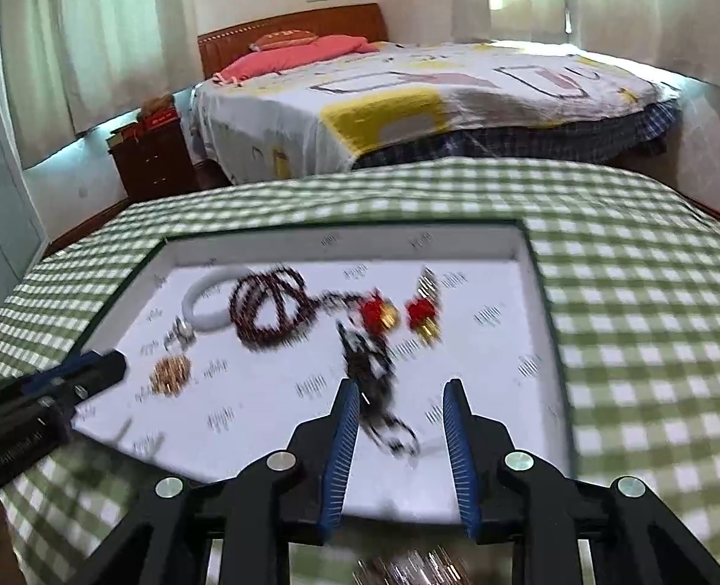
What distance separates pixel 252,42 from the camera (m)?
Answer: 2.007 m.
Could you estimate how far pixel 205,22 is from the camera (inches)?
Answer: 71.8 in.
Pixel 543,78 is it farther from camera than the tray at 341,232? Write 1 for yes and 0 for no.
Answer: 1
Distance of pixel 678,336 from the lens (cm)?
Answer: 18.4 cm.
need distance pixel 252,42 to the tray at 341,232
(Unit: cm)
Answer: 246.4 cm.
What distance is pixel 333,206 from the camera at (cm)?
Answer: 37.1 cm.
